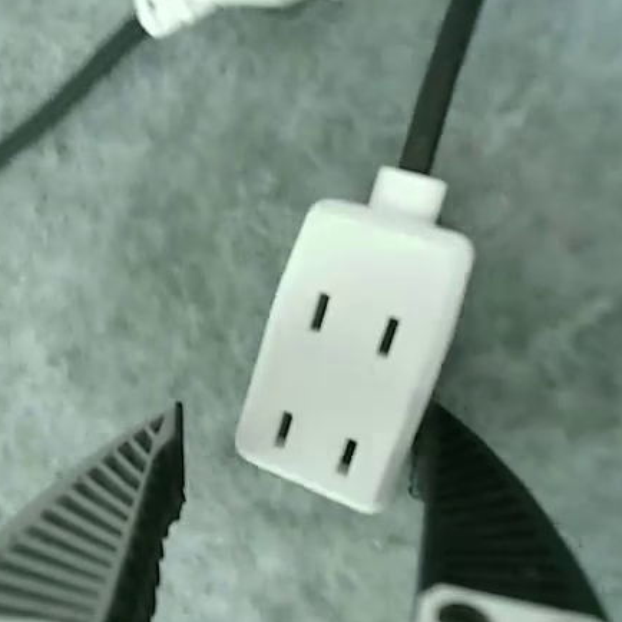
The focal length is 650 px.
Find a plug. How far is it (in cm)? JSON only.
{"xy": [370, 293], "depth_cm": 9.6}
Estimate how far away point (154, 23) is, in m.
0.13
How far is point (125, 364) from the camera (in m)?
0.15
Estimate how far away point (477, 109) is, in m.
0.11
